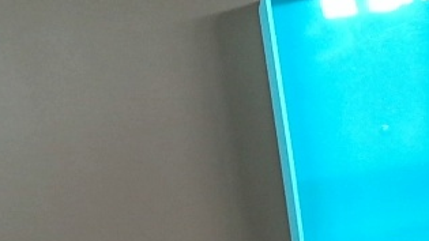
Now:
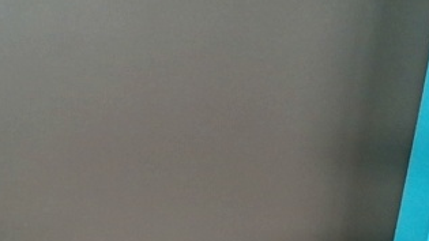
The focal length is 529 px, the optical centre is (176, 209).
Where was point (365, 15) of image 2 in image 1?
[210, 73]
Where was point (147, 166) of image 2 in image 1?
[68, 238]
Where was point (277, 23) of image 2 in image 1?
[142, 96]
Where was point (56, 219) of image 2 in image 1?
out of view
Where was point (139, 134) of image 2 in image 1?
[54, 212]
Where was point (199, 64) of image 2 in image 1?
[88, 143]
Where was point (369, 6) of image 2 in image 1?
[211, 65]
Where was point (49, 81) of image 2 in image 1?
out of view
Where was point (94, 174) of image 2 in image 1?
out of view
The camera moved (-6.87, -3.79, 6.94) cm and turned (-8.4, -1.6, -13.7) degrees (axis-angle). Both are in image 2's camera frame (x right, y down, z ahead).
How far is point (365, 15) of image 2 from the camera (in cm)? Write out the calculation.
Same point in image 1: (210, 73)
Lens distortion: small
Corrected for the turn = (210, 73) rotated by (8.4, 1.6, 13.7) degrees = (269, 1)
Parallax in x = 269 − 365 = -96 px
Pixels from centre = 269 − 176 = 93 px
Depth = (focal length × move right − pixels from centre × move ahead) / parallax = (529 × (-6.87) − 93 × 6.94) / (-96) = (-3634.23 − 645.42) / (-96) = -4279.65 / (-96) = 44.6 cm
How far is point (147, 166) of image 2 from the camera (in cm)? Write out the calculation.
Same point in image 1: (68, 238)
Lens distortion: small
Corrected for the turn = (68, 238) rotated by (8.4, 1.6, 13.7) degrees = (88, 136)
Parallax in x = 88 − 147 = -59 px
Pixels from centre = 88 − 176 = -88 px
Depth = (focal length × move right − pixels from centre × move ahead) / parallax = (529 × (-6.87) − (-88) × 6.94) / (-59) = (-3634.23 − (-610.72)) / (-59) = -3023.51 / (-59) = 51.2 cm
